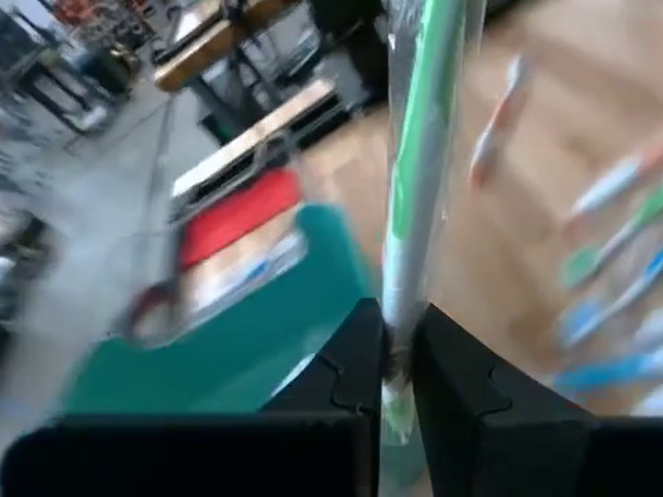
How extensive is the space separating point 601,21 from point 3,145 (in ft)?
16.372

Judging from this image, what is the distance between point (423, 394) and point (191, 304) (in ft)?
1.689

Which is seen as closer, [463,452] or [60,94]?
[463,452]

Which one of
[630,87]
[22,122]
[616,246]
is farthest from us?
[22,122]

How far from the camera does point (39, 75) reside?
410.0 centimetres

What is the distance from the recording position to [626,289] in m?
0.278

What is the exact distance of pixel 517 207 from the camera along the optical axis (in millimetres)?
373

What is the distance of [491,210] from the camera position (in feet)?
1.273

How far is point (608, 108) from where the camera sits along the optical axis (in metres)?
0.380

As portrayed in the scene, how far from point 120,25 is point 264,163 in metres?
4.334

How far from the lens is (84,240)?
3.444 meters

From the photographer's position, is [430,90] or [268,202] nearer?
[430,90]

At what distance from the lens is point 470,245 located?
37.8 cm

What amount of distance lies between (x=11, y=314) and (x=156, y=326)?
137.59 inches

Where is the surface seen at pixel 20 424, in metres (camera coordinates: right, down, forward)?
(-1.591, 0.902, 2.352)

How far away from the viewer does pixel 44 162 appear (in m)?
4.499

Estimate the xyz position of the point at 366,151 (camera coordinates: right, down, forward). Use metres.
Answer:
(0.045, -0.122, 0.562)
